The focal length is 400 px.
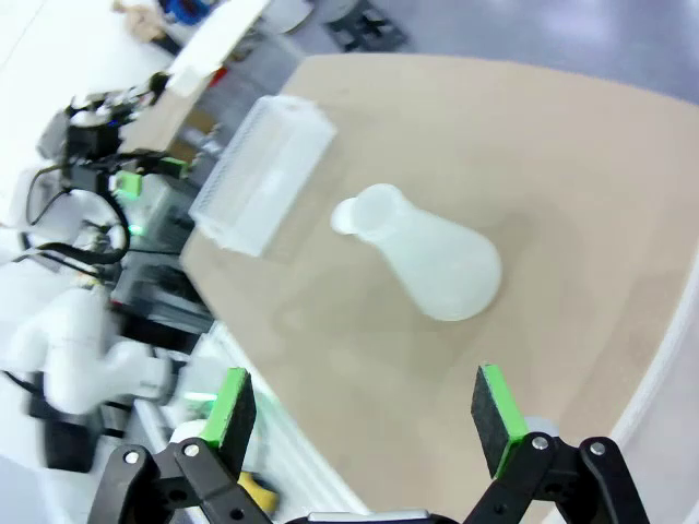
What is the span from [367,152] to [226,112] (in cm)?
315.6

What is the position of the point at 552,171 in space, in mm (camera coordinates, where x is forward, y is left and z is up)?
(400, -226, 108)

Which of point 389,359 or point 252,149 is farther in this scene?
point 252,149

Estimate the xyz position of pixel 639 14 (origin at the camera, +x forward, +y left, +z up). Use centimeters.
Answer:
(114.6, -127.6, 112.1)

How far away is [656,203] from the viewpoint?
12.24 inches

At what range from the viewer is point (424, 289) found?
1.202 feet

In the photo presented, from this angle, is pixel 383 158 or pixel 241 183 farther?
pixel 241 183

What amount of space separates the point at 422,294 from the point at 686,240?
273 mm

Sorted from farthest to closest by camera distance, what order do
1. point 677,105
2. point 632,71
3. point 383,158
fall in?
point 632,71, point 383,158, point 677,105

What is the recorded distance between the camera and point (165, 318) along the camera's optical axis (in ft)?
5.99

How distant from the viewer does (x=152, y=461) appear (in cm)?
8.5

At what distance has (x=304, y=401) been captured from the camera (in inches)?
20.04

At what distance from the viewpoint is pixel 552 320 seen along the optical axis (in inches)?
13.72

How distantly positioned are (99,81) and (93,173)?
381.7 cm

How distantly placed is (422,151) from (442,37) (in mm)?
1818

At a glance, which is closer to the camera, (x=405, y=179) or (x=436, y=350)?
(x=436, y=350)

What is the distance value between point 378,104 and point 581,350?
0.50 metres

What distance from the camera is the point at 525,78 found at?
464 mm

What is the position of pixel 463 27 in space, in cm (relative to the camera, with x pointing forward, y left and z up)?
(183.5, -61.2, 131.0)

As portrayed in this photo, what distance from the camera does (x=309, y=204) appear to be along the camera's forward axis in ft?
2.11

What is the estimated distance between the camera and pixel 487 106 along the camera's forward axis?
48.8cm

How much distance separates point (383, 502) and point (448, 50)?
6.807 ft

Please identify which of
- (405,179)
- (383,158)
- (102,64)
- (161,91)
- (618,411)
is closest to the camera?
(618,411)
